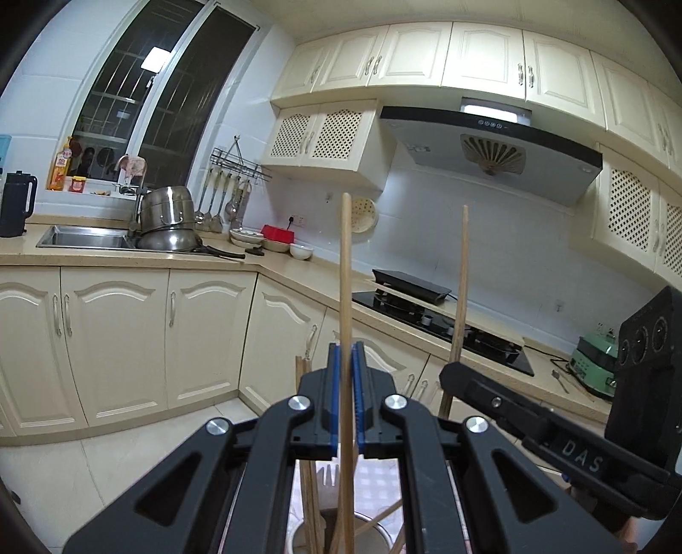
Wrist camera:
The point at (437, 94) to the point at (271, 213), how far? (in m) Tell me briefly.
roughly 1.35 m
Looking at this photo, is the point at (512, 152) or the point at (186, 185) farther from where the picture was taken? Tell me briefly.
Farther: the point at (186, 185)
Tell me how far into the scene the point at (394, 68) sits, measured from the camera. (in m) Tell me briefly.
Estimated at 0.93 m.
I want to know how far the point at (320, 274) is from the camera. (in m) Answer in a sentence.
I'd say 1.33 m.
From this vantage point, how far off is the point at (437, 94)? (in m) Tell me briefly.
0.89 m from the camera.
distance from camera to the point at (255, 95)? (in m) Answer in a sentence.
The camera is 1.28 m from the point at (255, 95).
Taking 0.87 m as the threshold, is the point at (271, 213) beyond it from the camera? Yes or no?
yes
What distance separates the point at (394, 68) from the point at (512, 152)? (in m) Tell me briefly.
Roughly 0.68 m.
